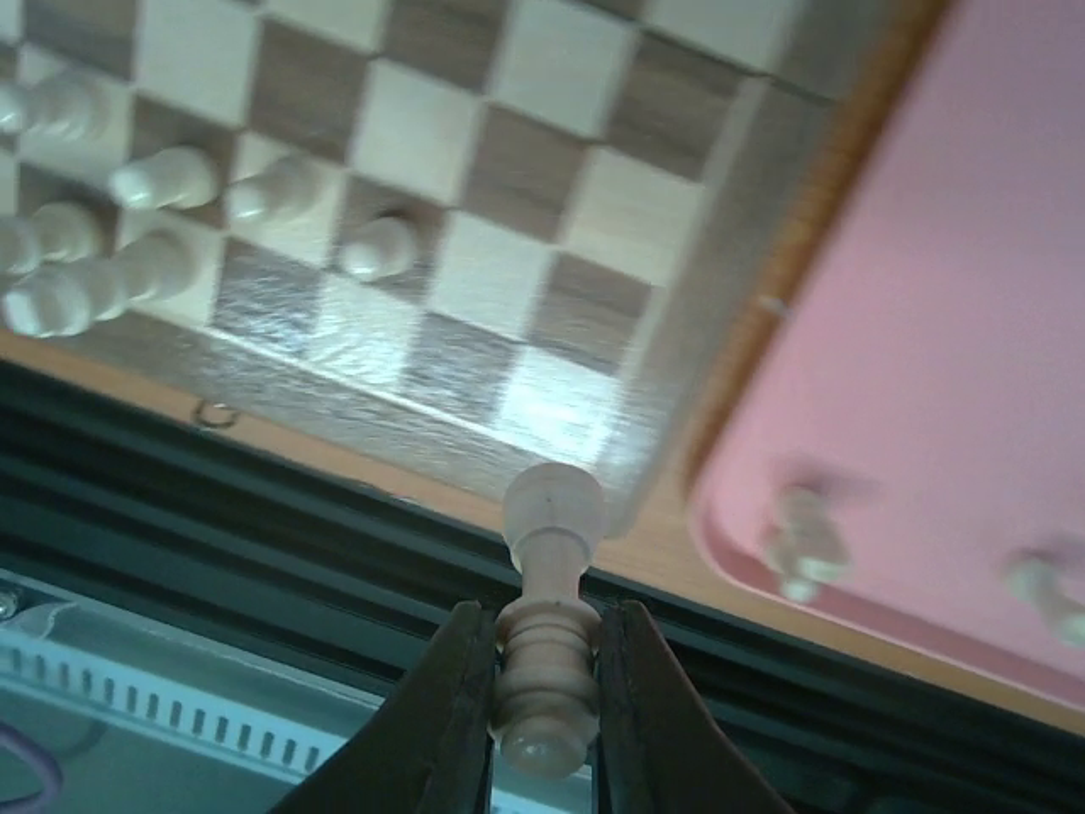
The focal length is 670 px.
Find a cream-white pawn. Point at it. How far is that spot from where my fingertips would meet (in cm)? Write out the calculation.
Where the fingertips would meet: pixel (550, 641), depth ≈ 9.5 cm
Cream-white pawn: pixel (178, 177), depth ≈ 17.3 cm
Forward = object depth − fingertip depth = 17.3 − 9.5 = 7.8 cm
Right of the fingertips ≈ -9.7 cm
Down from the fingertips ≈ -9.4 cm
Total distance = √(forward² + right² + down²) = √(7.8² + (-9.7)² + (-9.4)²) = 15.6 cm
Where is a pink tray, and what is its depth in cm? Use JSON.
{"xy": [918, 390], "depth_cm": 21.7}
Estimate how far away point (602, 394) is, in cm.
20.2
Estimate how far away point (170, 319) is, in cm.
20.3
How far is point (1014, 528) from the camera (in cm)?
23.4
